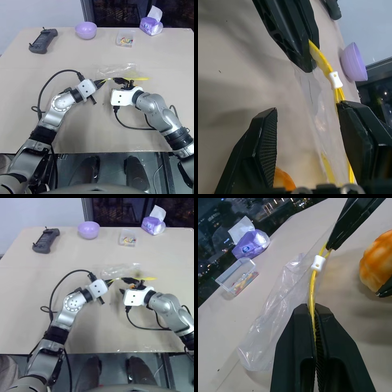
From the lens, the yellow seal strip at (312,289) is about 9.2 cm away.
In this image, the depth of the spot at pixel (248,251) is roughly 56.5 cm.
Between the spot at pixel (356,214) and the spot at pixel (345,290), the more distant from the lens is the spot at pixel (345,290).
The spot at pixel (248,251) lies at a distance from the yellow seal strip at (312,289) of about 52.6 cm.
